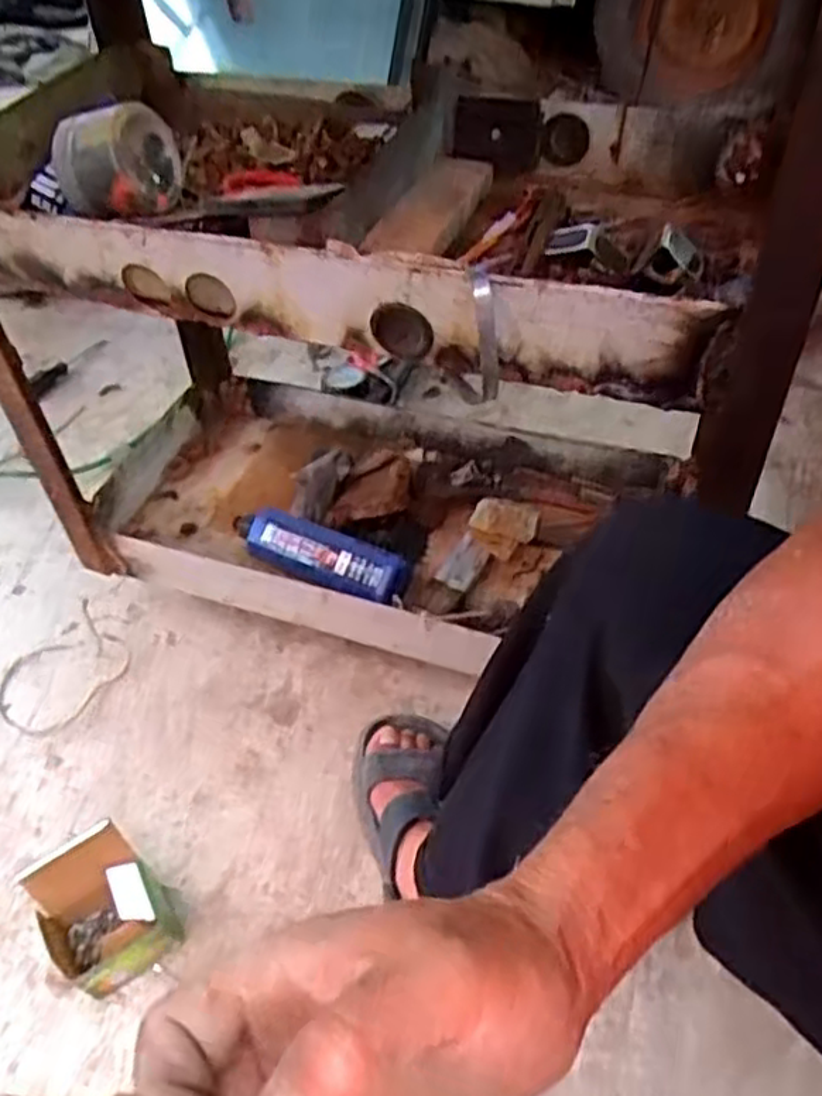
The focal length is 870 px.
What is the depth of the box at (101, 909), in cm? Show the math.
Opposite edges: (60, 848), (140, 975)
True size ~ 12.7 cm
Size in the image = sqrt((140 - 60)**2 + (975 - 848)**2) = 150 px
Depth = focal length * true size / size in the image = 870 * 12.7 / 150 = 73.7 cm
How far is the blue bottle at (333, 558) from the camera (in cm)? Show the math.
Opposite edges: (237, 524), (406, 586)
True size ~ 18.9 cm
Size in the image = sqrt((406 - 237)**2 + (586 - 524)**2) = 180 px
Depth = focal length * true size / size in the image = 870 * 18.9 / 180 = 91.3 cm
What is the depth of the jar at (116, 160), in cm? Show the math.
Opposite edges: (50, 160), (181, 161)
True size ~ 10.9 cm
Size in the image = sqrt((181 - 50)**2 + (161 - 160)**2) = 131 px
Depth = focal length * true size / size in the image = 870 * 10.9 / 131 = 72.4 cm
